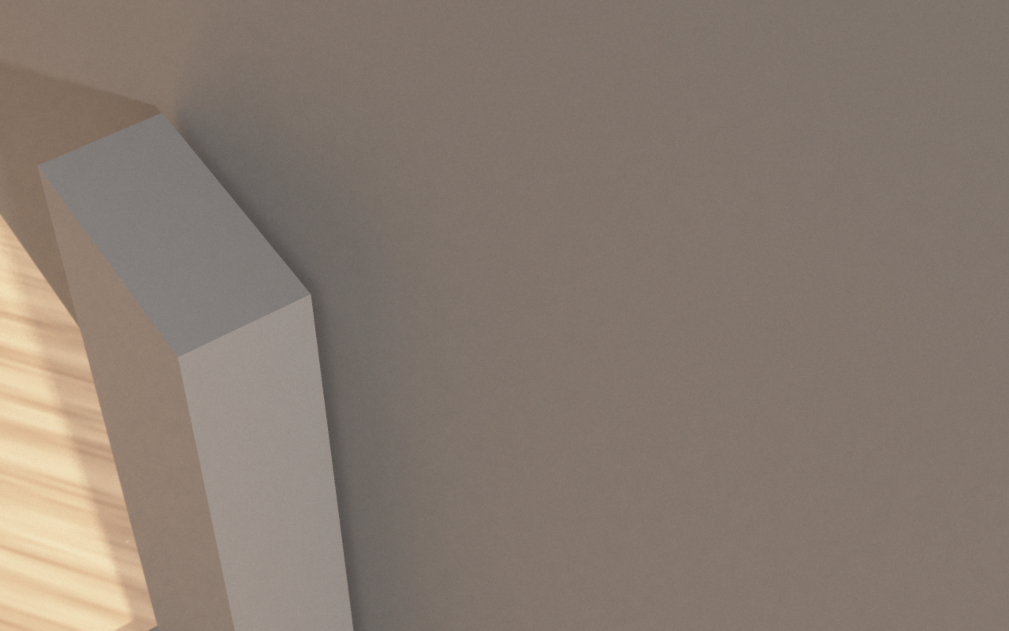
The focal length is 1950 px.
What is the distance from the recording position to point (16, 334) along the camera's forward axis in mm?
699

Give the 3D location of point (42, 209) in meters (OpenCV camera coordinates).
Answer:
(-0.119, -0.027, 0.503)

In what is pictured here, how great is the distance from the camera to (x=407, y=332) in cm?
29.9

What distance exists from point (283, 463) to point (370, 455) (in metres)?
0.019

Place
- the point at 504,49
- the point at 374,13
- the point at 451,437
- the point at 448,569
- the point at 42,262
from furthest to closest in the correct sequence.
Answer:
the point at 42,262, the point at 448,569, the point at 451,437, the point at 374,13, the point at 504,49

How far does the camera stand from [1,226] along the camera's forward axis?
736 mm

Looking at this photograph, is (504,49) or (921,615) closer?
(921,615)

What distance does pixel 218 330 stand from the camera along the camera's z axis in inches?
12.72

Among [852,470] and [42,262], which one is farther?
[42,262]

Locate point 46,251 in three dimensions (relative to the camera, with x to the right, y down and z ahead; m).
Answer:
(-0.123, -0.017, 0.523)

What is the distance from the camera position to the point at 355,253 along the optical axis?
0.304 m

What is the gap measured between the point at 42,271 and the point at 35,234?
1.8 cm

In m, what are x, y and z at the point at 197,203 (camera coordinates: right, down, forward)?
(-0.054, -0.020, 0.343)

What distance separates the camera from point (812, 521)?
211 millimetres

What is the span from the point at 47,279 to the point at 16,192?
28 mm

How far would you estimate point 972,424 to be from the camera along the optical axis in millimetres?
176

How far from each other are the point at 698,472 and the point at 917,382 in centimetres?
5.3

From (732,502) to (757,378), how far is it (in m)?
0.024

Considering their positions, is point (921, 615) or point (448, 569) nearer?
point (921, 615)

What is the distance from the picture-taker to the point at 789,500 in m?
0.214

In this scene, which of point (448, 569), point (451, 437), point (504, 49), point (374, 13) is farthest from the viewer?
point (448, 569)

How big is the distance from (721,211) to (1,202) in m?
0.389

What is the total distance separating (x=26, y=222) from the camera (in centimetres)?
53.1
